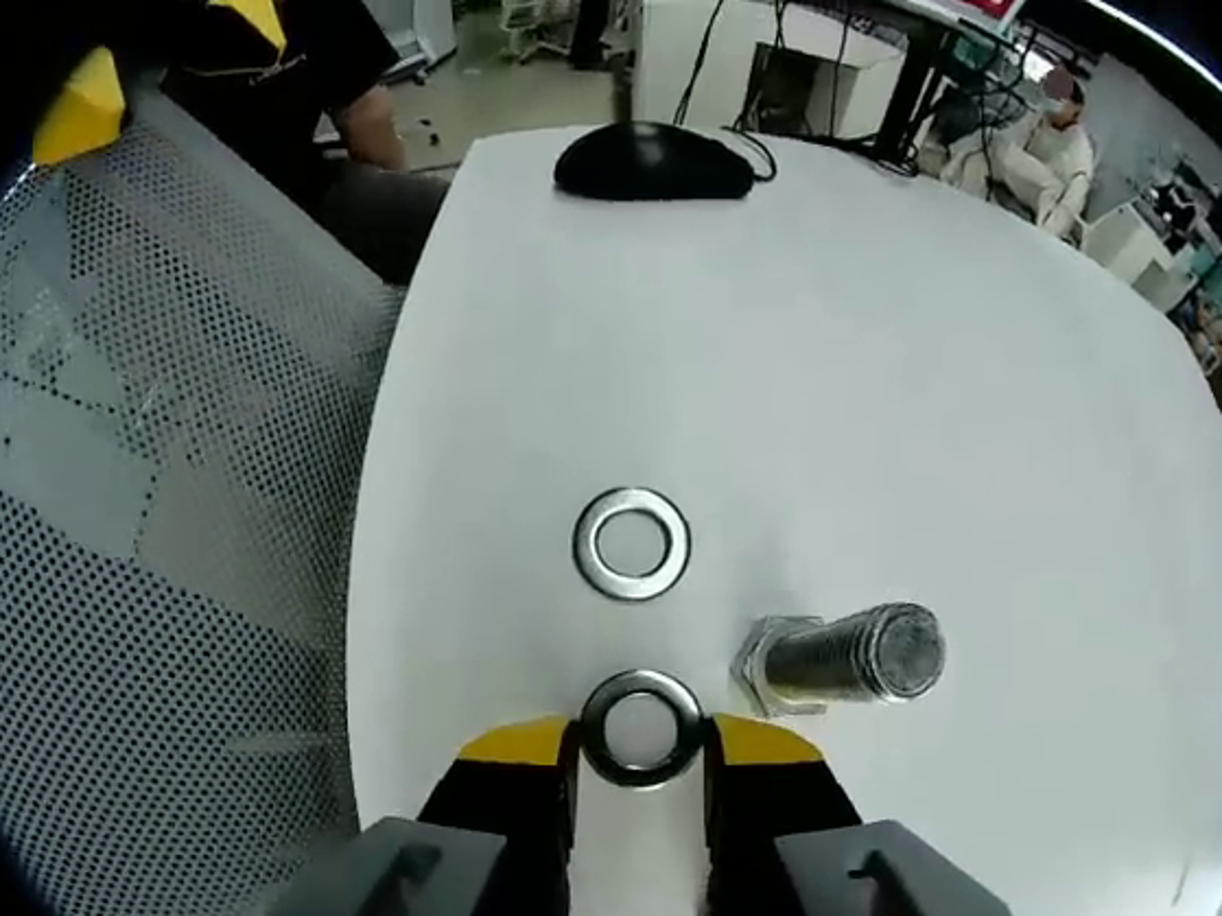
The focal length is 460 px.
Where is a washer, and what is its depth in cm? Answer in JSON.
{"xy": [624, 499], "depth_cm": 14.8}
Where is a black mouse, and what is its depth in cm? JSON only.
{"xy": [624, 160], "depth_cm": 19.2}
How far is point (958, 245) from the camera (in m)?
0.223
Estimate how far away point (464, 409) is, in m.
0.161
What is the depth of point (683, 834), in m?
0.113
